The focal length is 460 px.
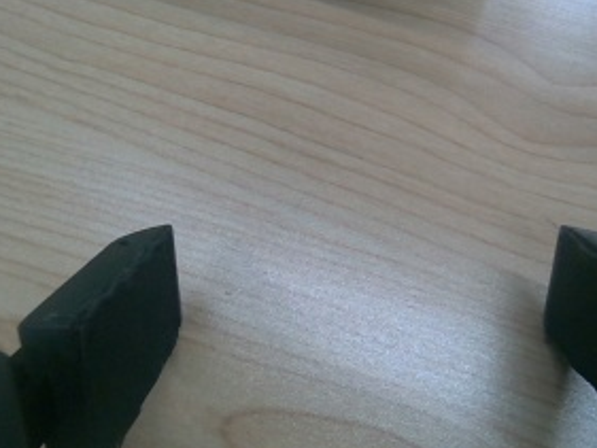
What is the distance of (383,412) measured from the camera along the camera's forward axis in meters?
0.093

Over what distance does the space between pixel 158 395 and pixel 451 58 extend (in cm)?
12.3

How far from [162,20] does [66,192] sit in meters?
0.068

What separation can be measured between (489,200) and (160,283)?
0.081m

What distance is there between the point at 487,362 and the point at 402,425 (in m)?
0.023

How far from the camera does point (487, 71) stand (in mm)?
136

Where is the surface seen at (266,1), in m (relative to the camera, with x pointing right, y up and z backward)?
(-0.011, 0.075, -0.155)

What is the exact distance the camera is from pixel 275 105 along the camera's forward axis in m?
0.133

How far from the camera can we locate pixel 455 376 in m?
0.095

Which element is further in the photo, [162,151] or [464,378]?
[162,151]

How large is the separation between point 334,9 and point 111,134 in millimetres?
82

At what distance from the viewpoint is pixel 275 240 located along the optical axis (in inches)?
4.43

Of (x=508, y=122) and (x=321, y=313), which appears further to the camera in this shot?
(x=508, y=122)

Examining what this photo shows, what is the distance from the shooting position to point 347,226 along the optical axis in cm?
11.3

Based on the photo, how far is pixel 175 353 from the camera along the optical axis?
0.101m

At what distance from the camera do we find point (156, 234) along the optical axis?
0.277 ft

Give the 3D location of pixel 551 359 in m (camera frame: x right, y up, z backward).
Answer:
(0.054, -0.029, -0.095)

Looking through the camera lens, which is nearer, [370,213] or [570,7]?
[370,213]

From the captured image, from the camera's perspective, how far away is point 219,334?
10.2cm

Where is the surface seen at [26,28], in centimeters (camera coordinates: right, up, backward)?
(-8.8, 6.4, -15.4)

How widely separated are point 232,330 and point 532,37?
0.128 meters

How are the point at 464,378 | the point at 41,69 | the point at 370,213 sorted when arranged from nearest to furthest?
the point at 464,378 < the point at 370,213 < the point at 41,69

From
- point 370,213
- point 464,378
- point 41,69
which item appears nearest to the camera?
point 464,378
